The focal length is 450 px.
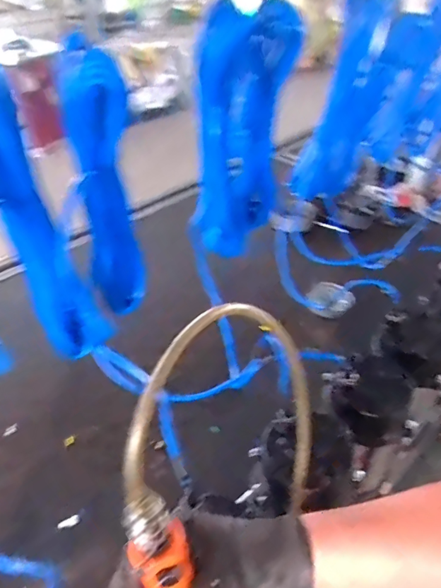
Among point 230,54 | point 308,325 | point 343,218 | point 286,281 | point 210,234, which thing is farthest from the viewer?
point 343,218

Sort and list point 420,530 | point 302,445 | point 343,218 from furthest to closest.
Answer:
point 343,218
point 302,445
point 420,530

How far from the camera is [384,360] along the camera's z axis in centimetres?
66.0

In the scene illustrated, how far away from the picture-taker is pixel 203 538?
37.9 centimetres

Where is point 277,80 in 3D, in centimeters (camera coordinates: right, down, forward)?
(8.3, -31.1, 65.5)

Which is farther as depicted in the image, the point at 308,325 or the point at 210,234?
the point at 308,325

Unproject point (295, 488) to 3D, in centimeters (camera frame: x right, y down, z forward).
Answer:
(7.3, 19.1, 44.1)

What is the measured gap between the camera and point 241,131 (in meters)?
0.668

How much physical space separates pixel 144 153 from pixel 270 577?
0.755m

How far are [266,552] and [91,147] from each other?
435 millimetres

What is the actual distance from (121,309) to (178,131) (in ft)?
1.271

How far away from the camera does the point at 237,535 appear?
38.6 centimetres

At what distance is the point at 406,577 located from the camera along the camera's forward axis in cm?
36.1

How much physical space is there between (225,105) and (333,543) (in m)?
0.535

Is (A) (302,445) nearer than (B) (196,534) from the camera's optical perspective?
No

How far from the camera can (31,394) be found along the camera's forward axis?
3.094ft

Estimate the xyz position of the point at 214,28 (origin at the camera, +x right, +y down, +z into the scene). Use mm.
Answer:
(-7, -324, 550)

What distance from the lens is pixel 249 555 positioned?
37.5 cm

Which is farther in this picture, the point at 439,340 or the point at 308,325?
the point at 308,325

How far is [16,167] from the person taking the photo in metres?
0.432

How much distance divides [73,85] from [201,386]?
0.647 m

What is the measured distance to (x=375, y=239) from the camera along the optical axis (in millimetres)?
1452

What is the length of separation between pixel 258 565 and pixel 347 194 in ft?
4.046
